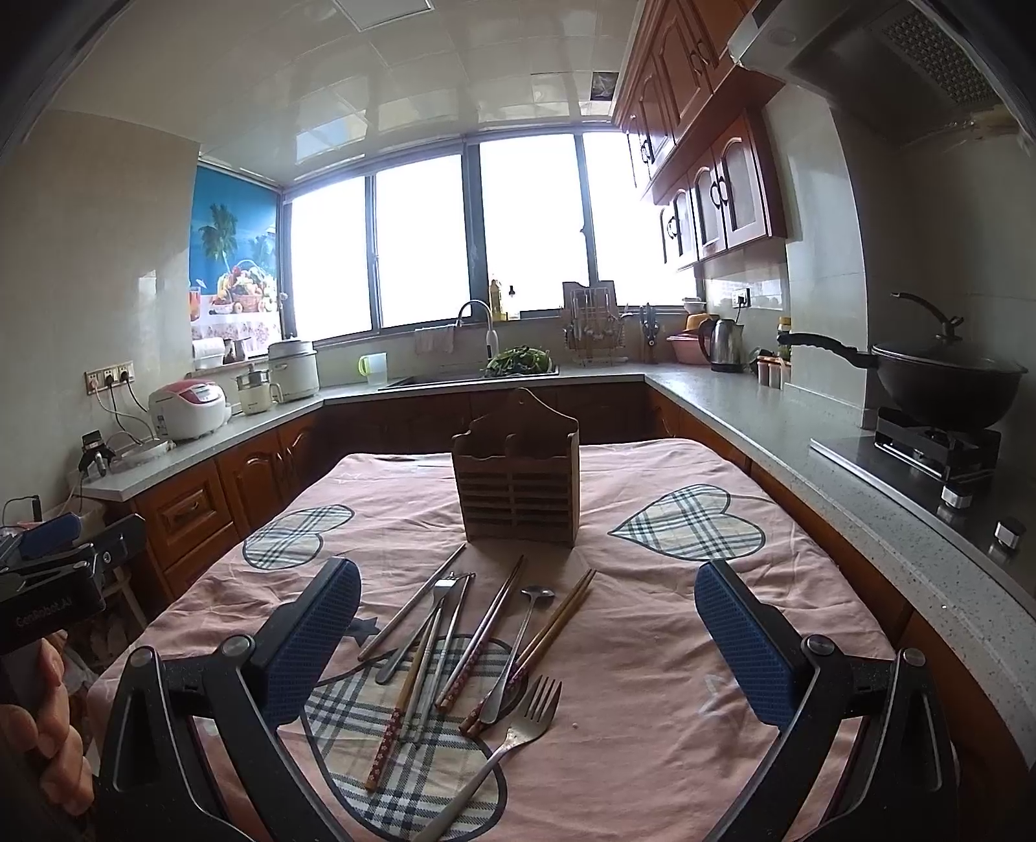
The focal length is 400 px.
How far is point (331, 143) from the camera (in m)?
1.653
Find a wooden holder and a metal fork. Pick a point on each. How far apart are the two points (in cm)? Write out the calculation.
Wooden holder: at (516, 463), depth ≈ 46.4 cm
Metal fork: at (537, 708), depth ≈ 25.0 cm
Gap in the image plane ≈ 17.6 cm
Depth gap = 46.4 - 25.0 = 21.4 cm
Distance = sqrt(gap in the image plane^2 + depth gap^2) = sqrt(17.6^2 + 21.4^2) = 27.7 cm
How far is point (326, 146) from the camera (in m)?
1.669
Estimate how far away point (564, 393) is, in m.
1.586
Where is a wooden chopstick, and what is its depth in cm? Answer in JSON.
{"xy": [472, 726], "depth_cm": 23.2}
